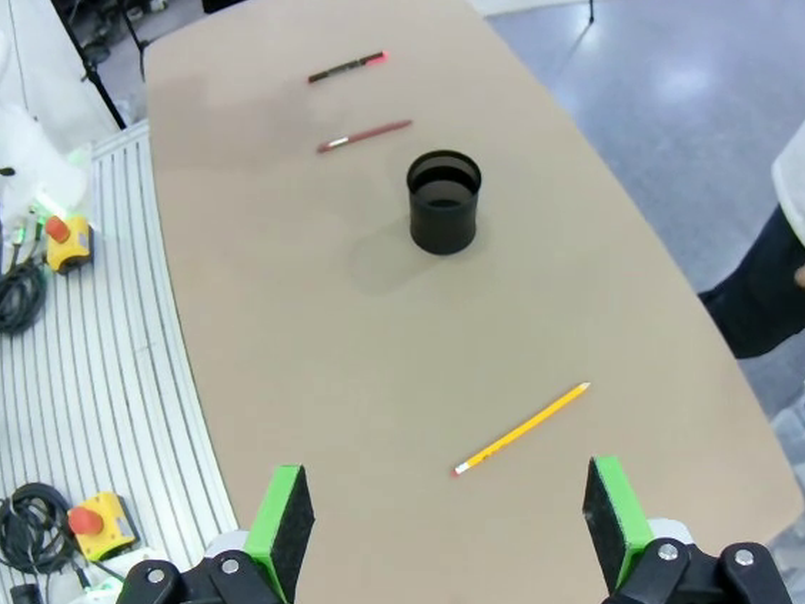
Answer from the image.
A grasp on the pen holder at (444, 177) requires a jaw opening of about seven centimetres.
The maximum extent of the pen holder at (444, 177) is roughly twelve centimetres.
Going straight from the yellow pencil at (580, 389) to the pen holder at (444, 177) covers twenty-nine centimetres.
